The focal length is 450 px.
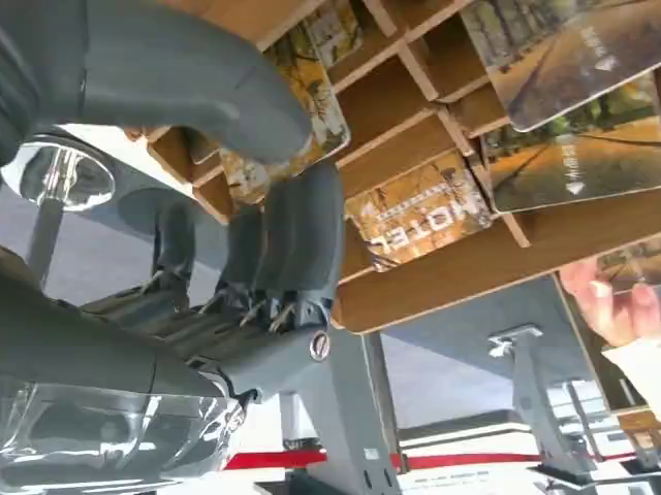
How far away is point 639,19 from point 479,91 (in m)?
0.048

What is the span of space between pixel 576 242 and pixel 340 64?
0.416 feet

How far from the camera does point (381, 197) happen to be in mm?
207

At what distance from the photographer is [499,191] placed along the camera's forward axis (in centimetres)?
18.2

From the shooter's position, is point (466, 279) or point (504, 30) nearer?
point (504, 30)

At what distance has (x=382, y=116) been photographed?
178mm

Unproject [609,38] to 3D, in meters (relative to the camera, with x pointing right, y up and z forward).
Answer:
(0.084, 0.063, 0.140)

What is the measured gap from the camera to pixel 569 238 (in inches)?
7.94

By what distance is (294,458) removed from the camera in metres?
1.251

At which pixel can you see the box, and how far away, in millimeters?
[438, 279], 227 millimeters

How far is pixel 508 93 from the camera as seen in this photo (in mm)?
154

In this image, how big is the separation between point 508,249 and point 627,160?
0.199 feet

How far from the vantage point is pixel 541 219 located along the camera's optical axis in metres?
0.210

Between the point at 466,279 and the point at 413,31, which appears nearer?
the point at 413,31

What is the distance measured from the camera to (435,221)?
0.199 metres

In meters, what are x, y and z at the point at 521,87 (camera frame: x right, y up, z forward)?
(0.062, 0.053, 0.152)

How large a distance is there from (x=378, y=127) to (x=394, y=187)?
0.035 meters
